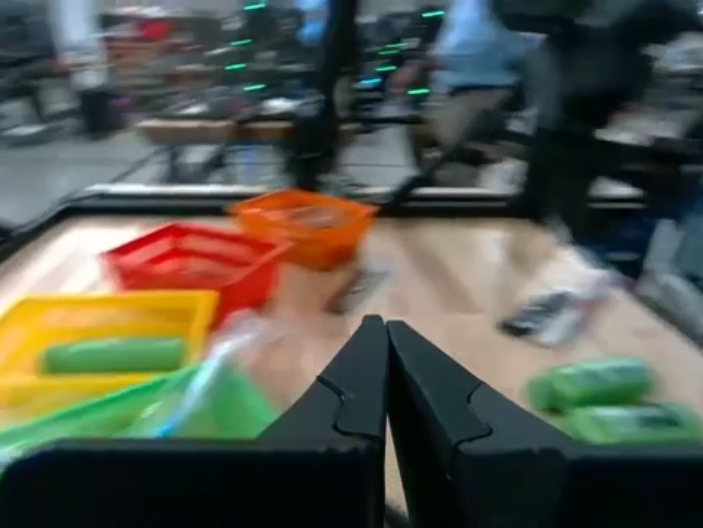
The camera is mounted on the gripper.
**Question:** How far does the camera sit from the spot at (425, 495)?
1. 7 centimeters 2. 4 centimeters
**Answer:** 1

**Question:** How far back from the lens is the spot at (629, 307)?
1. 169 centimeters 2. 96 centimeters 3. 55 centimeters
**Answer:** 3

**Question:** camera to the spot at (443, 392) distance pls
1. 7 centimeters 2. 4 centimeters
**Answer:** 1

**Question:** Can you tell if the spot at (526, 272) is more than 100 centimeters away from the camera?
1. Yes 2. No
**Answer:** 2

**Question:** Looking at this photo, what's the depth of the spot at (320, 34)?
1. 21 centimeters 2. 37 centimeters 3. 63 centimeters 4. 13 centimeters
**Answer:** 3

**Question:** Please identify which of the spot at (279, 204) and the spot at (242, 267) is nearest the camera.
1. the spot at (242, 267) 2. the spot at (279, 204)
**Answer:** 1

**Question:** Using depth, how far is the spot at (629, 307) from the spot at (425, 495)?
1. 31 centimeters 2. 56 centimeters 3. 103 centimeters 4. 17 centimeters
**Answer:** 2

